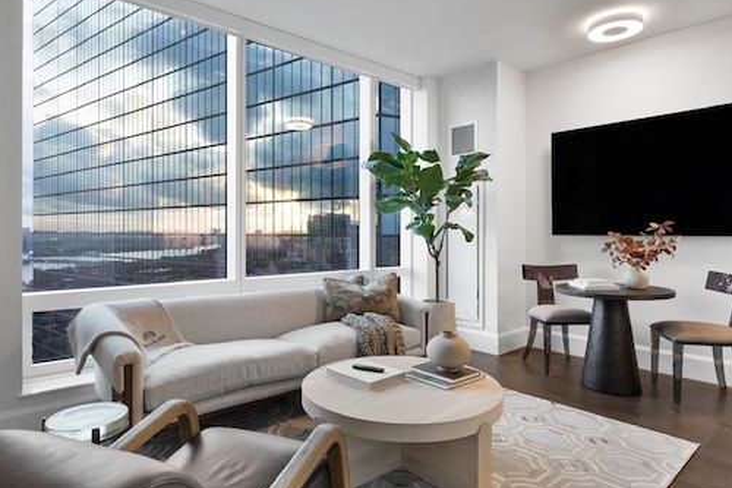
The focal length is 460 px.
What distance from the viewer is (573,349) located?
173 inches

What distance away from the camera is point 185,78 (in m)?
3.60

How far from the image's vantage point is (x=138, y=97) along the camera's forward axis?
338 cm

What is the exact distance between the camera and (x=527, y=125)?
4735 mm

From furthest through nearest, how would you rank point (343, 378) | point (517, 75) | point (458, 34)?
point (517, 75) → point (458, 34) → point (343, 378)

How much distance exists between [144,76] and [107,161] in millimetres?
708

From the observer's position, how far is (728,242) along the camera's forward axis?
139 inches

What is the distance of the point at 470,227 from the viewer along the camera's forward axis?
4640 millimetres

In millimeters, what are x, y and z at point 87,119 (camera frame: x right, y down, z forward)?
(-1923, -858, 3158)

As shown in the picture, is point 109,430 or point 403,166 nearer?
point 109,430

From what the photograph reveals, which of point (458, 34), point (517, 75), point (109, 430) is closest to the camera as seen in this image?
point (109, 430)

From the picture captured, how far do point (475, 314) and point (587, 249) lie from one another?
121cm

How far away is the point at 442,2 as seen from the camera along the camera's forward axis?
3312mm

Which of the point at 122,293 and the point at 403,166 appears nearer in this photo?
the point at 122,293

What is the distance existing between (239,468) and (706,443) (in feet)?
8.45

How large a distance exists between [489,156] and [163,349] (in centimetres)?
325

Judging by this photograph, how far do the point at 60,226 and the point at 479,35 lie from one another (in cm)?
349

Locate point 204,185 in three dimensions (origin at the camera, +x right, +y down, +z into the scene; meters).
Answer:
(-1.30, -0.47, 3.69)

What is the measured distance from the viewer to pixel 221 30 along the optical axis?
352cm

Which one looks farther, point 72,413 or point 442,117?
point 442,117

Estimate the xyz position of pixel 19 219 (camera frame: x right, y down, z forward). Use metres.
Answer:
(-1.96, -0.14, 2.59)

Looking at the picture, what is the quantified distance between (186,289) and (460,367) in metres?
2.18

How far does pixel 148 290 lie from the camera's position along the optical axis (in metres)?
3.29
